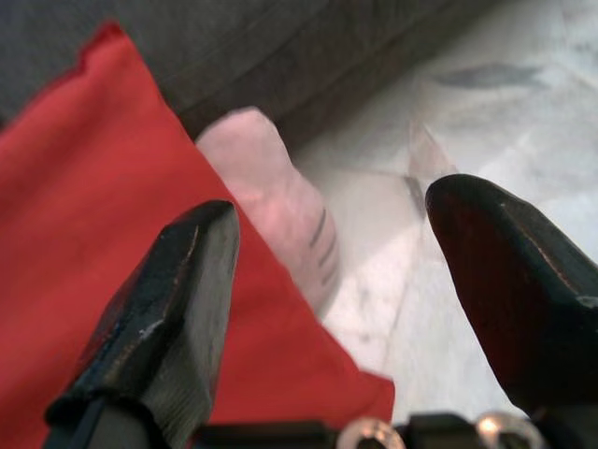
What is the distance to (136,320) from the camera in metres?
0.058

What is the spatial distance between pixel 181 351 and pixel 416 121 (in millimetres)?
810

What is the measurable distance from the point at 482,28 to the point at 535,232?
99.8cm

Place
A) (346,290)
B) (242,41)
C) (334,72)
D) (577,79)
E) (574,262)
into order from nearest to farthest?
1. (574,262)
2. (242,41)
3. (334,72)
4. (346,290)
5. (577,79)

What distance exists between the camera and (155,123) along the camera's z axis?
1.042ft

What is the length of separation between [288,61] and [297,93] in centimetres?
6.1

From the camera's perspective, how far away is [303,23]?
45.6 centimetres

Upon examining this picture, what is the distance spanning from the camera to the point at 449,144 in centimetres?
75.1

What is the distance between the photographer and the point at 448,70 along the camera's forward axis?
0.838m

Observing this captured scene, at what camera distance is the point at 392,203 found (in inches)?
28.02

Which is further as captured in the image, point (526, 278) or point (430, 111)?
point (430, 111)

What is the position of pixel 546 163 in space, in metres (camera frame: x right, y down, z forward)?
(0.457, -0.104, 0.697)

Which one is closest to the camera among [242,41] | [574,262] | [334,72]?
[574,262]

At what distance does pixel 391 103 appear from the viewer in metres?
0.825

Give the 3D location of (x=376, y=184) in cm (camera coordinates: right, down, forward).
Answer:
(14.9, -6.7, 73.8)

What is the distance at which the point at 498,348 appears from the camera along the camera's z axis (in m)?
0.074

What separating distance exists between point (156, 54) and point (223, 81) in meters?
0.079

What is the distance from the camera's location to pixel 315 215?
1.796 feet

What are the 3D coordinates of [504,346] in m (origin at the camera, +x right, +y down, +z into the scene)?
(0.039, 0.024, 0.072)

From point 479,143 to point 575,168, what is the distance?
0.548 ft

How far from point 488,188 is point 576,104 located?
2.860 feet

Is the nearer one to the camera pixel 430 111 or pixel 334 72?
pixel 334 72

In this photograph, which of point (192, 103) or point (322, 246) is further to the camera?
point (322, 246)
